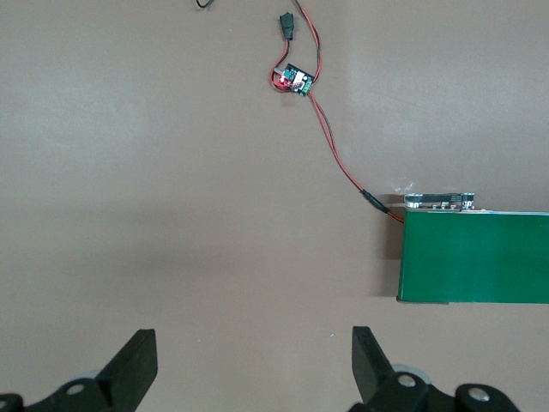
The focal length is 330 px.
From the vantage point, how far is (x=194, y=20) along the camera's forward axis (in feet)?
1.760

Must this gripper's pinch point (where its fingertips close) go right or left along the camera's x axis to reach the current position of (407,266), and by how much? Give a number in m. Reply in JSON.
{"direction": "right", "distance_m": 0.220}

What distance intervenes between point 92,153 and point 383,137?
502 millimetres

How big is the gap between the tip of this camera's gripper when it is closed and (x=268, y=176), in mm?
430

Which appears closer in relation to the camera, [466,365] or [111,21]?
[111,21]

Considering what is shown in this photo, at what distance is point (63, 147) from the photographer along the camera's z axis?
572mm

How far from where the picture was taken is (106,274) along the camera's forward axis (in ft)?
1.999

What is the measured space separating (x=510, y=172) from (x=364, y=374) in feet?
1.933

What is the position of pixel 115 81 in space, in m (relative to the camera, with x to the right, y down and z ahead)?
(-0.271, -0.214, 0.553)

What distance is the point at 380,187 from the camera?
0.578m

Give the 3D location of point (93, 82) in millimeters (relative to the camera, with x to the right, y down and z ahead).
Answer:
(-309, -213, 554)

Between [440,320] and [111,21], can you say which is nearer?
[111,21]

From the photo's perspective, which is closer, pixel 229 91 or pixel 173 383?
pixel 229 91

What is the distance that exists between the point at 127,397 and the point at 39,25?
0.650 metres

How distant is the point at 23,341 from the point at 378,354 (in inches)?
29.78

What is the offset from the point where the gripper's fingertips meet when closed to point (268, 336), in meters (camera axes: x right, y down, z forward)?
(-0.007, 0.178, 0.462)

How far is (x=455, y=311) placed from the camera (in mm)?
614

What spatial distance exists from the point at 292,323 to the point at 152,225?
31.4 centimetres

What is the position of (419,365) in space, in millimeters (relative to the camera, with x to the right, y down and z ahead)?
(274, 298, 632)

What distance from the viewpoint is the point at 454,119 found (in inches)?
21.96

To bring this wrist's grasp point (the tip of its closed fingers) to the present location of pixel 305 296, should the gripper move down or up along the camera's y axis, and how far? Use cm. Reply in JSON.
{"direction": "down", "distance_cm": 9.8}

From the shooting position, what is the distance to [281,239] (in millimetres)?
596

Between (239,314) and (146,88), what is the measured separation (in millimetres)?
431

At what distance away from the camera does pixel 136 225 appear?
59.4 centimetres

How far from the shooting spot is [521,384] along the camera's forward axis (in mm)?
636
